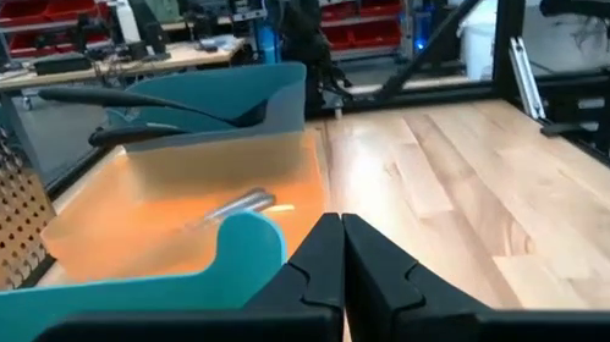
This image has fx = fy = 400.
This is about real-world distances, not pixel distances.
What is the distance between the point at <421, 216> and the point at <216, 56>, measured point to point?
183.4 cm.
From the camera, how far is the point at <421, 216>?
42.5 cm.
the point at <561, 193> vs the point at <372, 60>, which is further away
The point at <372, 60>.
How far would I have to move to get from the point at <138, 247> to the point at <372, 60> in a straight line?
437.8 cm.
